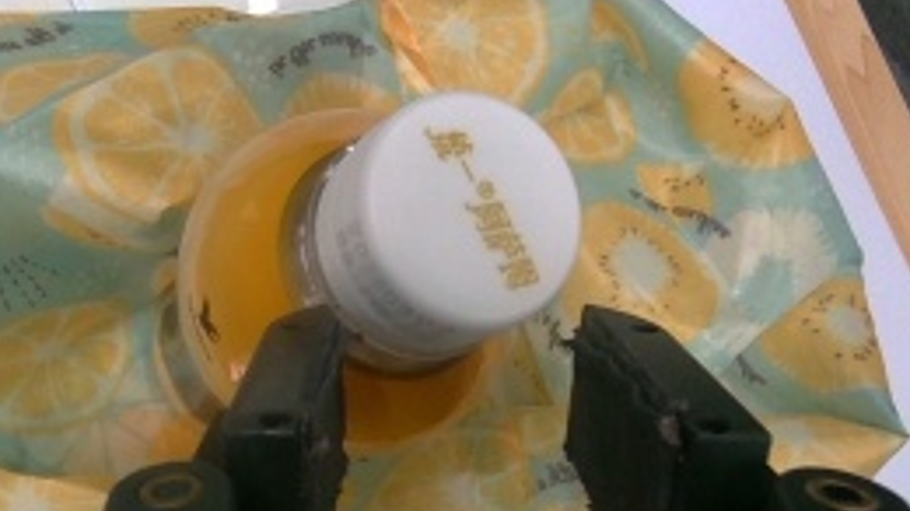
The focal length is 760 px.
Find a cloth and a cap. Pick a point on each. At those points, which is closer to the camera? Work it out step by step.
Cloth: pixel (26, 372), depth ≈ 21.1 cm
Cap: pixel (449, 222), depth ≈ 7.8 cm
Compare the depths: 7.8 < 21.1
Closer: cap
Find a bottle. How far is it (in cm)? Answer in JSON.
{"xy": [239, 246], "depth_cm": 11.6}
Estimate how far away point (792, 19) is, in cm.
33.3
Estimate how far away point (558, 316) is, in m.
0.219
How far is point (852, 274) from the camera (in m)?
0.223
